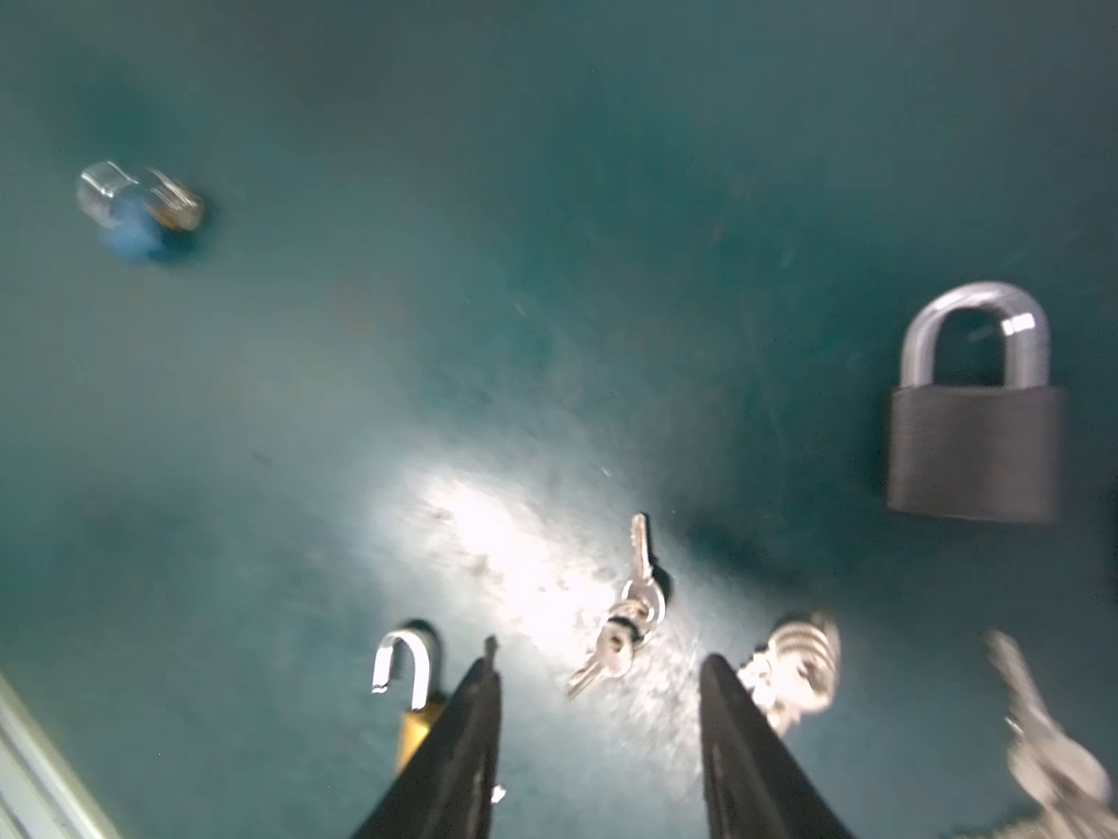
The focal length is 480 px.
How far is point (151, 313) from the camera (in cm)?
20.9
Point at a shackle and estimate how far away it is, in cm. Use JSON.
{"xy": [994, 297], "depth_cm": 11.5}
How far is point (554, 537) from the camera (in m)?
0.15
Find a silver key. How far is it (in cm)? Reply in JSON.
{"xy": [643, 590], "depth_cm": 14.5}
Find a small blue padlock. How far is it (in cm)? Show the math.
Position in the image: (145, 214)
Edge pixels: (109, 249), (158, 171)
Span in pixels = √((158 - 109)² + (249 - 171)²) = 92 px
Actual span ≈ 3.7 cm
Depth = focal length · actual span / span in pixels = 480 · 3.7 / 92 = 19.3 cm
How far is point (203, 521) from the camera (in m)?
0.20
